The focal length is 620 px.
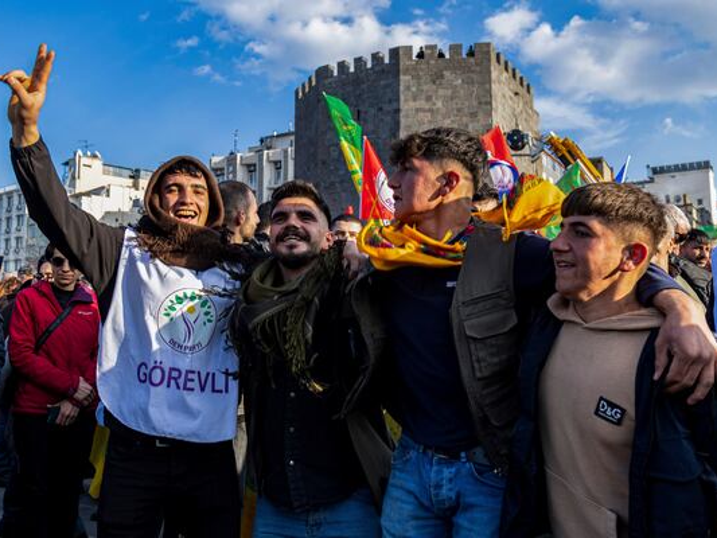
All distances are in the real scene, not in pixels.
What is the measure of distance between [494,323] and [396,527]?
78 centimetres

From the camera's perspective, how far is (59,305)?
423 centimetres

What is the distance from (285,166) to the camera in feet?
172

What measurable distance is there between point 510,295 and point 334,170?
20212 mm

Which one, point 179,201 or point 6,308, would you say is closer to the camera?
point 179,201

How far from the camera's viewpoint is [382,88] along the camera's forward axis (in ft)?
69.4

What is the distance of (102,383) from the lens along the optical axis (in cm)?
256

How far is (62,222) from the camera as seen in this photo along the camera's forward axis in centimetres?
248

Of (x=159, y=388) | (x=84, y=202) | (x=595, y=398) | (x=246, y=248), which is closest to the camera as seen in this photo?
(x=595, y=398)

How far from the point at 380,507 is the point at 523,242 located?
1.16 metres

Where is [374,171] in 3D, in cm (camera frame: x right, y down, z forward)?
(20, -121, 773)

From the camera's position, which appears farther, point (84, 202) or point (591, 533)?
point (84, 202)

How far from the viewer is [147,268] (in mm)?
2665

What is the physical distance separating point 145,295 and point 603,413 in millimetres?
1826

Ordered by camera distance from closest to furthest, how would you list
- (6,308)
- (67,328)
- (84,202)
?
(67,328) → (6,308) → (84,202)

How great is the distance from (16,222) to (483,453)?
3201 inches

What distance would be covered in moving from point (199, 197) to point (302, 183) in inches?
20.7

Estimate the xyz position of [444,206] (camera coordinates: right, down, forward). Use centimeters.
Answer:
(33, -24, 237)

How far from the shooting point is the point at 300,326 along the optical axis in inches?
94.0

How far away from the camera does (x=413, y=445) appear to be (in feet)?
7.18

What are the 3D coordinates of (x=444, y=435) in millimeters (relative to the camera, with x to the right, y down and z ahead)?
(292, 563, 2109)

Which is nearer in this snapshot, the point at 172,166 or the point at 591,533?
the point at 591,533

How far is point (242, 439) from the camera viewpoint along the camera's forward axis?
10.9 ft
